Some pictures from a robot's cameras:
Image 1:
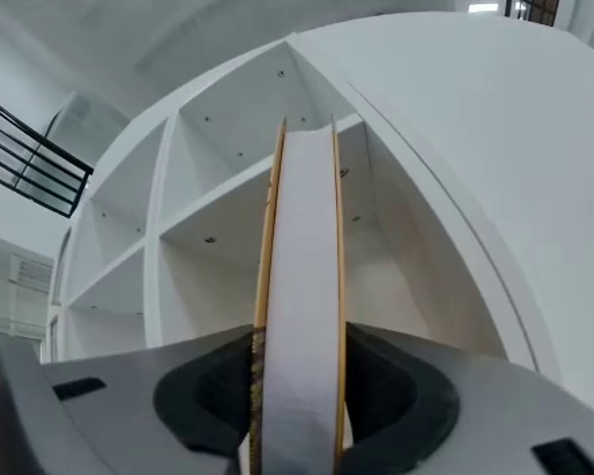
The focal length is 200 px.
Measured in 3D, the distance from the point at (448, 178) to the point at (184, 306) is 28.5 cm.
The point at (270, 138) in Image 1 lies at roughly 48.5 cm from the camera.
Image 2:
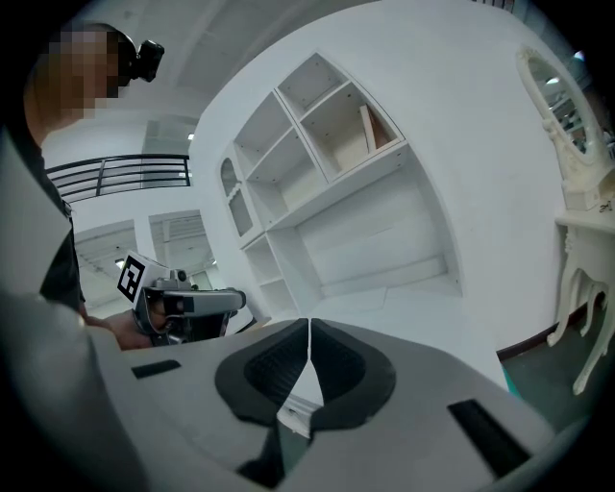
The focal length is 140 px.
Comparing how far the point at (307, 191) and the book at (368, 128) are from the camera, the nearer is the book at (368, 128).
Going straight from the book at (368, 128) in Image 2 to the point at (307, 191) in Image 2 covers 47.0 cm.
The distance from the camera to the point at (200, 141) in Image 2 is 167.8 cm.
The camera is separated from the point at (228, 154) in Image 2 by 79.0 cm.
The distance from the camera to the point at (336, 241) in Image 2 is 80.2 cm.
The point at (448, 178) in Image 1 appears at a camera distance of 11.8 cm.
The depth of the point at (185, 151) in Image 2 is 246.3 cm.
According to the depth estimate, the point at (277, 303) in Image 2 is 94.9 cm from the camera.
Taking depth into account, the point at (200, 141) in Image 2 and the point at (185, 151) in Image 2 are 154.9 cm apart.
